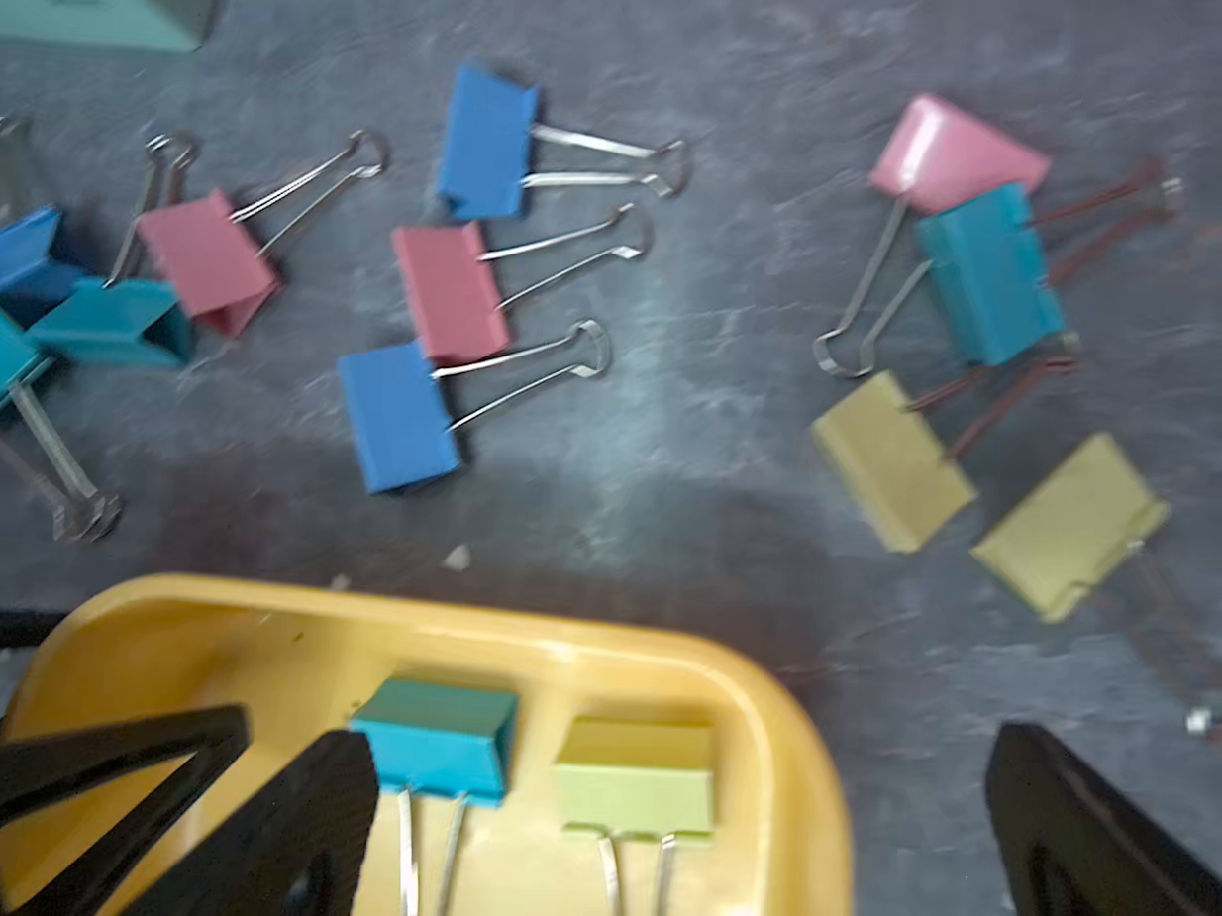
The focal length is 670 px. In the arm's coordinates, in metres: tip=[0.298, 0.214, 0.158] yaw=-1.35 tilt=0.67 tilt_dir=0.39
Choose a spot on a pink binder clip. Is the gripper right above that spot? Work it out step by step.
Pink binder clip: pixel (211, 259)
Going straight down, the gripper lands at: (717, 663)
Offset right in the image ≈ -0.210 m
Offset up in the image ≈ 0.132 m
Image right, in the arm's axes = (cos(yaw), sin(yaw)) = (cos(-1.35), sin(-1.35)) = (0.219, -0.976)
Image up, in the arm's axes = (-sin(yaw), cos(yaw)) = (0.976, 0.219)
Move = offset right × image right + offset up × image up = -0.210 × (0.219, -0.976) + 0.132 × (0.976, 0.219) = (0.083, 0.234) m
Goal = tip + move = (0.298, 0.214) + (0.083, 0.234) = (0.381, 0.448) m
Length of the move = √(0.083² + 0.234²) = 0.248 m
Lined up (within 0.02 m)? 0.248 ≥ 0.02, so no
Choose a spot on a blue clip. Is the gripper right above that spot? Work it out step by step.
Blue clip: pixel (976, 239)
Going straight down, the gripper lands at: (717, 663)
Offset right in the image ≈ 0.086 m
Offset up in the image ≈ 0.124 m
Image right, in the arm's axes = (cos(yaw), sin(yaw)) = (cos(-1.35), sin(-1.35)) = (0.219, -0.976)
Image up, in the arm's axes = (-sin(yaw), cos(yaw)) = (0.976, 0.219)
Move = offset right × image right + offset up × image up = 0.086 × (0.219, -0.976) + 0.124 × (0.976, 0.219) = (0.140, -0.057) m
Goal = tip + move = (0.298, 0.214) + (0.140, -0.057) = (0.438, 0.157) m
Length of the move = √(0.140² + (-0.057)²) = 0.151 m
Lined up (within 0.02 m)? 0.151 ≥ 0.02, so no
